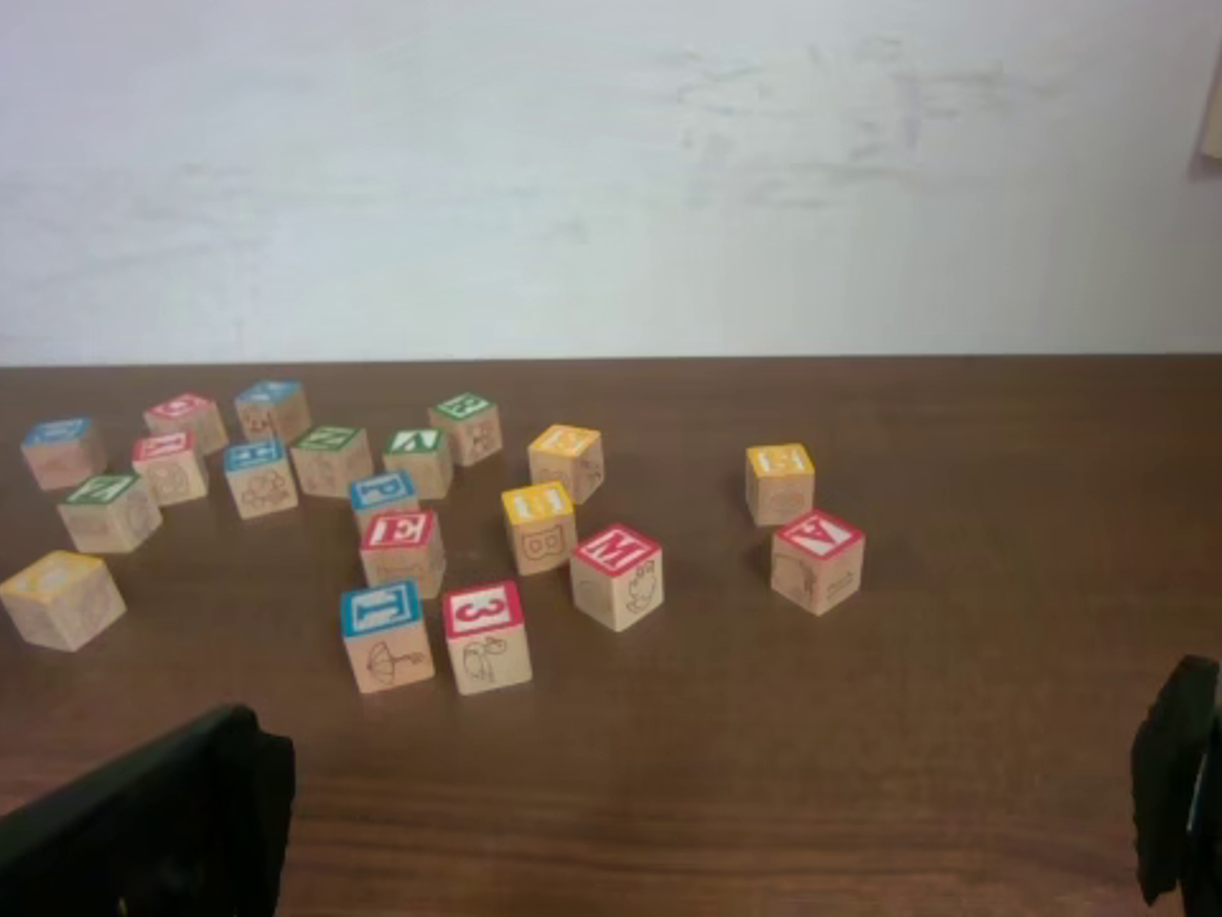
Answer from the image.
Query: Suppose the pale block located at (815, 543) is rotated so it points at the yellow block located at (538, 500). Does it then point right or left in the camera's view?
Result: left
Query: Would a person facing the camera see the yellow block located at (538, 500) to the left of the pale block located at (815, 543)?
Result: no
